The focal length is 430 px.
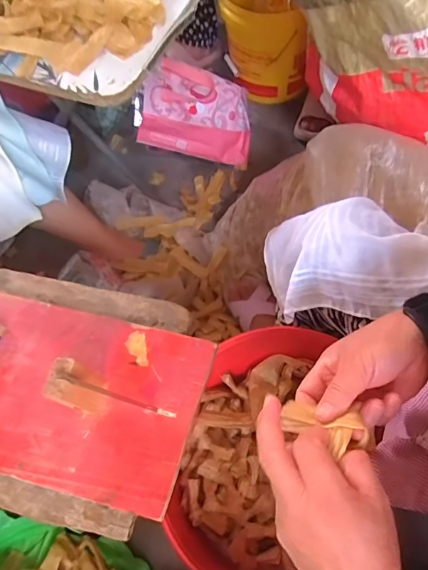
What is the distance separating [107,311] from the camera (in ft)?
1.565

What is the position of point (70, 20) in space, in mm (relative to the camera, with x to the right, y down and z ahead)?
(-177, -329, 584)

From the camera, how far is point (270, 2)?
1096 millimetres

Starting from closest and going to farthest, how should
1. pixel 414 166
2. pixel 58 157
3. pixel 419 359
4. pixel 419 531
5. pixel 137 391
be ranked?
pixel 419 531 → pixel 419 359 → pixel 137 391 → pixel 414 166 → pixel 58 157

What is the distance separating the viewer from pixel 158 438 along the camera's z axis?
1.295 ft

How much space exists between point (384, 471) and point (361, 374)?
117 millimetres

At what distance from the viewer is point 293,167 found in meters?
0.817

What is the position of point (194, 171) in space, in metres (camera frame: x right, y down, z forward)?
(-0.042, -0.273, 1.097)

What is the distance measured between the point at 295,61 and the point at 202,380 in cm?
93.3

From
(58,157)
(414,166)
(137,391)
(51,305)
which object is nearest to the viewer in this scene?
(137,391)

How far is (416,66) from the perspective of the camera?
67.2cm

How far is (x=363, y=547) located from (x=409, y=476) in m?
0.133

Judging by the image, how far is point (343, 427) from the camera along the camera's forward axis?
299 mm

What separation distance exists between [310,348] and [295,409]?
23.3 cm

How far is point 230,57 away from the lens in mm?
1151

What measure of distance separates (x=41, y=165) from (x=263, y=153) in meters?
0.568

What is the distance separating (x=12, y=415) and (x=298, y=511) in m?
0.296

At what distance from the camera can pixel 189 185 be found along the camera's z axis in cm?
107.8

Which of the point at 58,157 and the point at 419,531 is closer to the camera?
the point at 419,531

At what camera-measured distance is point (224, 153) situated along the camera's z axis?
1.089m

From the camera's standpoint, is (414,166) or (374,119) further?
(374,119)

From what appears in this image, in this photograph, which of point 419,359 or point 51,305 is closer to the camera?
point 419,359

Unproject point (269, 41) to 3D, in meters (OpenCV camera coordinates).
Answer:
(0.134, -0.557, 1.035)
